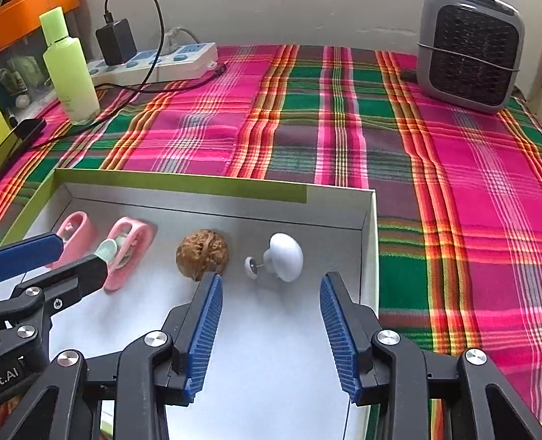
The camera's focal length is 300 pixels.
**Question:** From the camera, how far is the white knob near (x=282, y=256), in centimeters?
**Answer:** Around 15.1 centimeters

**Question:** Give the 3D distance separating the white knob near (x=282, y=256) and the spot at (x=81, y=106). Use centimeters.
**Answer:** Around 31.8 centimeters

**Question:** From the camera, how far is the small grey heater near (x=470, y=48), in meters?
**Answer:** Around 0.218 meters

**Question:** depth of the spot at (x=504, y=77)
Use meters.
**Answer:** Around 0.219 meters

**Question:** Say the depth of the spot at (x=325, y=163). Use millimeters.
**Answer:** Around 228 millimeters

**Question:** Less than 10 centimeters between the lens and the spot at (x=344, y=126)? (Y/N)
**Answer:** N

